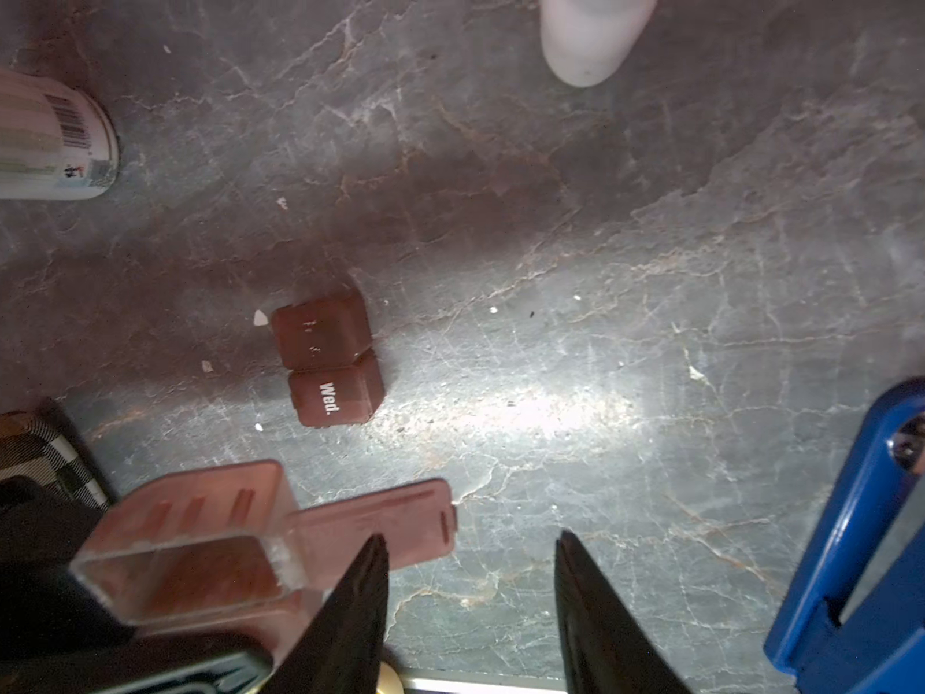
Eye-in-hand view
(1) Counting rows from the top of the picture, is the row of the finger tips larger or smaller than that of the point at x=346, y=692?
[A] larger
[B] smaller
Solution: B
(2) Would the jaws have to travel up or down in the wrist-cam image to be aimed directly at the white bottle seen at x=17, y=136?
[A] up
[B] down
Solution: A
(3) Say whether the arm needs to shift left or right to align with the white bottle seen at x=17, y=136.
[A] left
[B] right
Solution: A
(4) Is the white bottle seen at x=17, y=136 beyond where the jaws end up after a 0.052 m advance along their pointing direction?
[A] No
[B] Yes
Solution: B
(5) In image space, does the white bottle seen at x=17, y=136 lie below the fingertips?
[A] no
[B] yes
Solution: A
